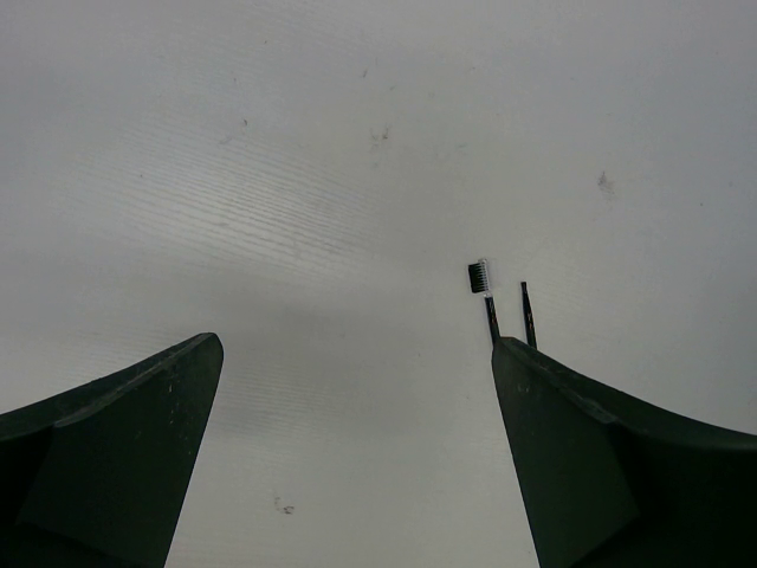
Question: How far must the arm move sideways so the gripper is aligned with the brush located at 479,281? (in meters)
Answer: 0.08 meters right.

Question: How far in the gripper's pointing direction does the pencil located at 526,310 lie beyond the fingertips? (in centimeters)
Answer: Around 14 centimeters.

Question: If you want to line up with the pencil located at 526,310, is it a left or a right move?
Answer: Right.

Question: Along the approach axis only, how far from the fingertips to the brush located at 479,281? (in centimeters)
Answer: Around 15 centimeters.

